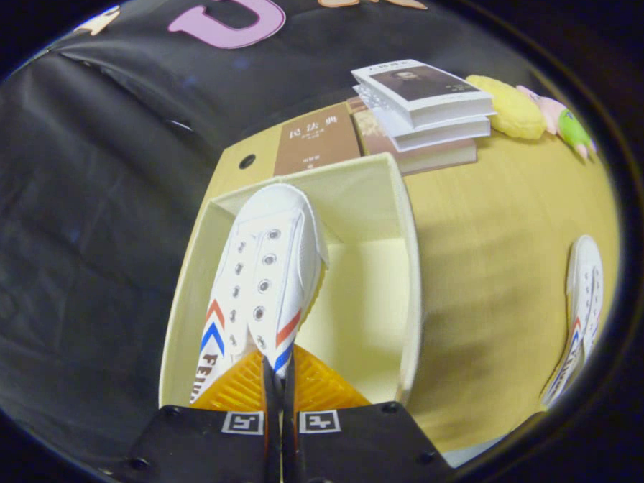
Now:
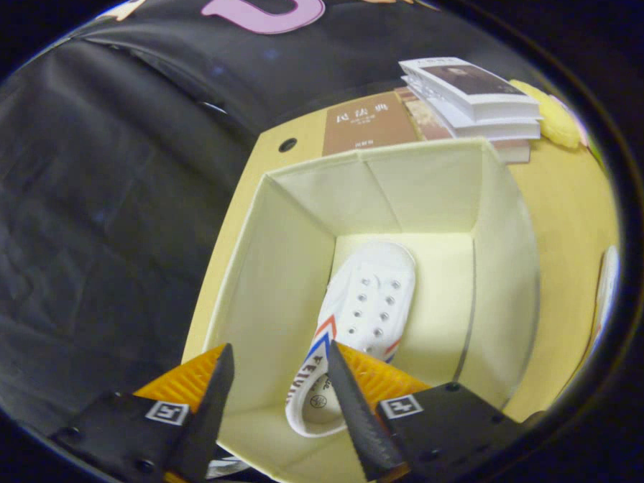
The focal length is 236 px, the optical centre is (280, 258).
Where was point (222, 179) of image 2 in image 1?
[188, 197]
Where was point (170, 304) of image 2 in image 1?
[146, 318]
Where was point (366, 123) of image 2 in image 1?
[316, 137]
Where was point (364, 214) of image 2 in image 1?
hidden
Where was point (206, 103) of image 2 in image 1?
[173, 122]
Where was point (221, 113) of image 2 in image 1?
[187, 130]
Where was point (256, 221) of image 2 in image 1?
[202, 243]
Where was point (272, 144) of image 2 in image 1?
[234, 161]
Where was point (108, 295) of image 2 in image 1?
[88, 311]
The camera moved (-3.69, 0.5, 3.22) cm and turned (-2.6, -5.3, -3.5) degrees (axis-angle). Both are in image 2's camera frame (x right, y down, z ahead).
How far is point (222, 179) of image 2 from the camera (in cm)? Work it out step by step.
In image 1: (188, 197)
Lens distortion: too large to triangulate
Depth by eye ≈ 73.2 cm
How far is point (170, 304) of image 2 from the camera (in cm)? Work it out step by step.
In image 1: (146, 318)
Lens distortion: too large to triangulate
Depth by eye ≈ 61.8 cm
